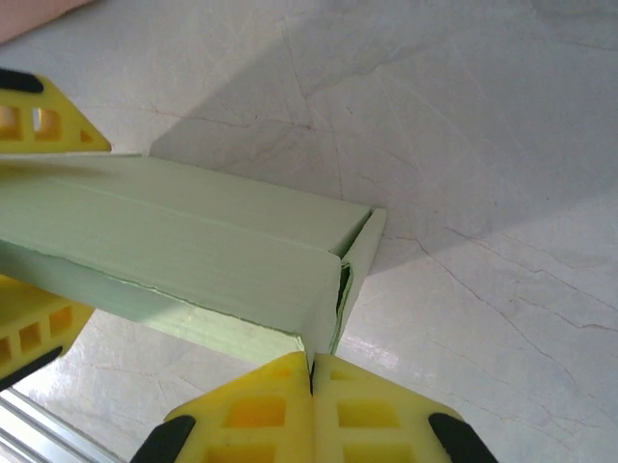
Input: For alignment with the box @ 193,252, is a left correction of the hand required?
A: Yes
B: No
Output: A
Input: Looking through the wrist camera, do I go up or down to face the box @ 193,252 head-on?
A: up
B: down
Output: A
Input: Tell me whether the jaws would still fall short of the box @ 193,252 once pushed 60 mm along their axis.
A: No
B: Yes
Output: A
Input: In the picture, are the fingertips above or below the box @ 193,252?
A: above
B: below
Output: B
